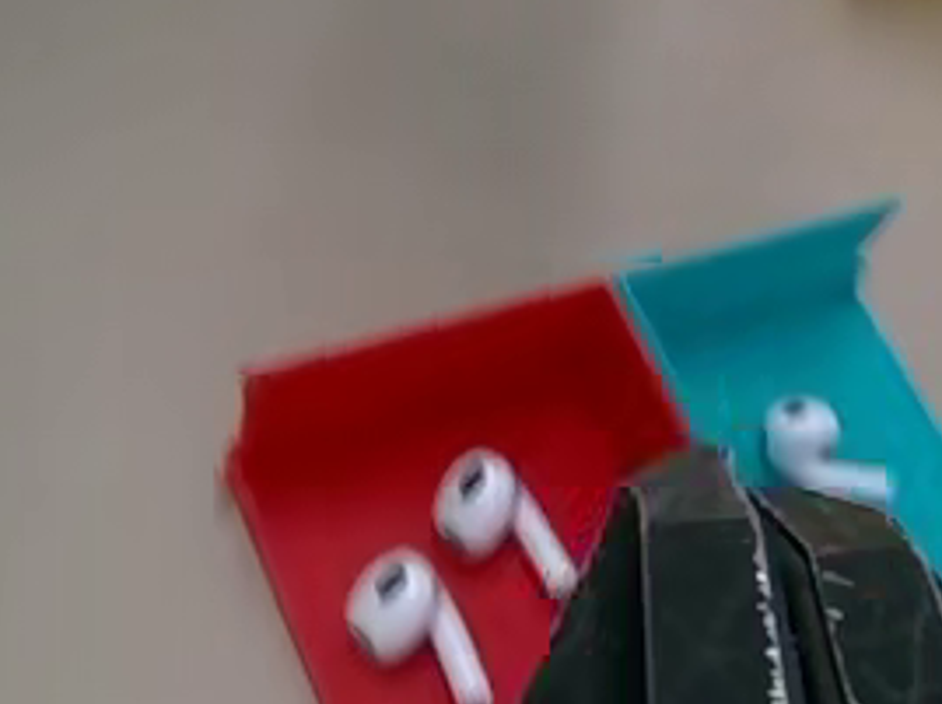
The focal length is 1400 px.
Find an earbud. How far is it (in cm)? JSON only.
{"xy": [400, 614], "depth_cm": 24.1}
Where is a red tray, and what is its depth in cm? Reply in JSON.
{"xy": [548, 380], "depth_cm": 27.8}
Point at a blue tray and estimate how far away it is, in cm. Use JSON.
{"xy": [751, 323], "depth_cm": 30.7}
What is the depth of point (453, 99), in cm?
31.9
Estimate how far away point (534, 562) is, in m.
0.26
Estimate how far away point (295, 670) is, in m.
0.24
